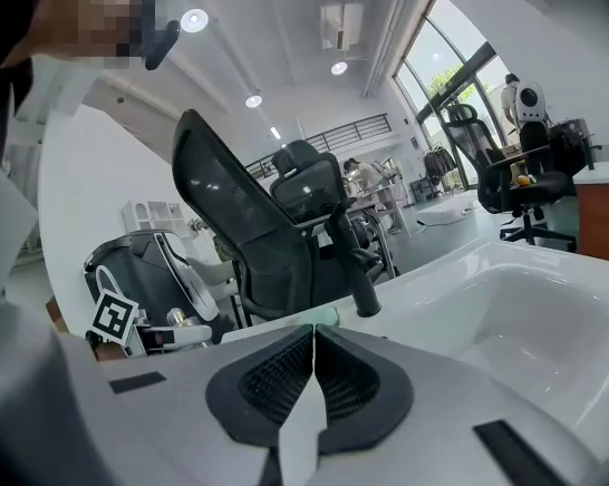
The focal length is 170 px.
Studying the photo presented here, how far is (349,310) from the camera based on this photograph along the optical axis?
0.990ft

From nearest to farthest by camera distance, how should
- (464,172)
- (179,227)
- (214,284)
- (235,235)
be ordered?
(235,235) < (214,284) < (179,227) < (464,172)

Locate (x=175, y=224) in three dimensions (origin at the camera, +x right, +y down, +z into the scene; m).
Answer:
(-2.072, -0.301, 2.377)

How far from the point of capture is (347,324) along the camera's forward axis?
264mm

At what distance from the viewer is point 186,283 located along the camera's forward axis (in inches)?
41.79

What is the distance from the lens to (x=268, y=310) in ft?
1.514

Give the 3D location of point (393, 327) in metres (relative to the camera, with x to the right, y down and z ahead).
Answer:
(0.129, 0.124, 0.213)

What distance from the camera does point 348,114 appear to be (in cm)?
498.1

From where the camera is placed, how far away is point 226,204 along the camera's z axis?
0.434 metres

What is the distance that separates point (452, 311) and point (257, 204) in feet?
1.314

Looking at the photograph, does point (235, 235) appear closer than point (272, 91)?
Yes

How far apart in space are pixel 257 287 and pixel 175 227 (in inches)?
102.00

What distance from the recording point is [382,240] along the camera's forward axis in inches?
22.01

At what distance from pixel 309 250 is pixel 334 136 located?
621.2cm

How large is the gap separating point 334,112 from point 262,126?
2.586 metres

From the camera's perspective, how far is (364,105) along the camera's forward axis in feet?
15.588

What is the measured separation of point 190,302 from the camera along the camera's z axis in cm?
102.6

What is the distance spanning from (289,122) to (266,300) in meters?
6.609

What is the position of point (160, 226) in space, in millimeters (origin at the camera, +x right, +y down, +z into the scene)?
(-2102, -242, 2062)

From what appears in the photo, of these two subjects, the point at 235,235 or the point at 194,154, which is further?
the point at 235,235

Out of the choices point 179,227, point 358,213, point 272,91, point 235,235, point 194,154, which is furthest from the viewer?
point 272,91

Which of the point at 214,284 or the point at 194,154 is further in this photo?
the point at 214,284

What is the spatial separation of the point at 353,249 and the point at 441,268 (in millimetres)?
221
